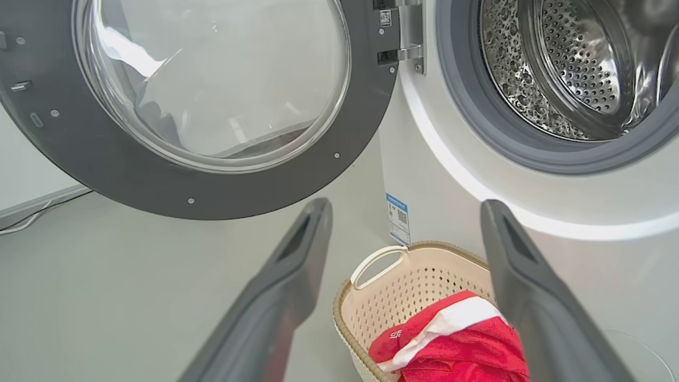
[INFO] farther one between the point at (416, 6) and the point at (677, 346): the point at (416, 6)
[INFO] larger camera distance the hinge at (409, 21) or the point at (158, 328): the point at (158, 328)
